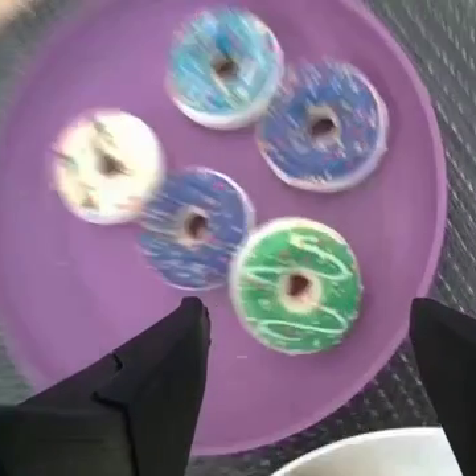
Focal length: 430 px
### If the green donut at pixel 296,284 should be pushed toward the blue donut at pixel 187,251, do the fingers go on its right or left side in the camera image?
Right.

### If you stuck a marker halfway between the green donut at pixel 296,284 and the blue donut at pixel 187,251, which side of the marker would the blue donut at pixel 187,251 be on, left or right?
Left.

